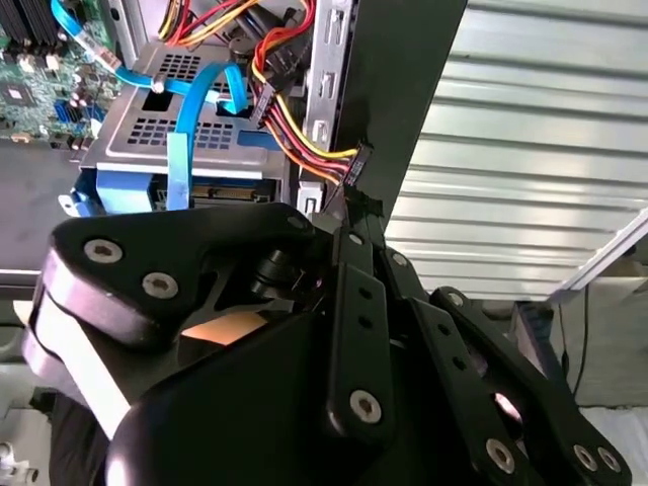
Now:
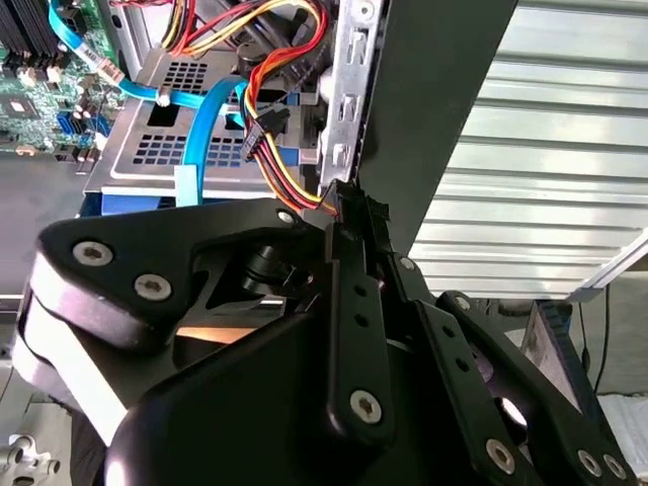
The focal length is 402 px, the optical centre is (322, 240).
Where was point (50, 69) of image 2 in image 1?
[49, 56]
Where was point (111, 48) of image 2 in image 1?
[109, 39]
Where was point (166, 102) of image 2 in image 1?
[160, 89]
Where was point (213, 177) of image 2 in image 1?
[203, 158]
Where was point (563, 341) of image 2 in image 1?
[544, 345]
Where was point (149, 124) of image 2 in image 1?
[143, 108]
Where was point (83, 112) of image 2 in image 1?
[79, 101]
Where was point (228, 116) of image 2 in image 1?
[218, 104]
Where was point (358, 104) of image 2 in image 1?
[336, 82]
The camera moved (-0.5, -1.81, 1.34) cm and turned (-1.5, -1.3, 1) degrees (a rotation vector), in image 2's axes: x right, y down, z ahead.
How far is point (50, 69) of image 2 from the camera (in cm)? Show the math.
In image 1: (49, 56)
Lens distortion: small
Without the rotation = (49, 56) rotated by (1.5, 1.3, -1) degrees = (56, 51)
Shift in y = 51 - 69 = -18 px
Pixels from centre = 51 - 240 = -189 px
Depth = (focal length * move down - pixels from centre * move ahead) / shift = (402 * (-1.81) - (-189) * 1.34) / (-18) = (-727.62 - (-253.26)) / (-18) = -474.36 / (-18) = 26.4 cm
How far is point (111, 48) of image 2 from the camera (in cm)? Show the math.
In image 1: (109, 39)
Lens distortion: small
Without the rotation = (109, 39) rotated by (1.5, 1.3, -1) degrees = (114, 32)
Shift in y = 32 - 48 = -16 px
Pixels from centre = 32 - 240 = -208 px
Depth = (focal length * move down - pixels from centre * move ahead) / shift = (402 * (-1.81) - (-208) * 1.34) / (-16) = (-727.62 - (-278.72)) / (-16) = -448.9 / (-16) = 28.1 cm
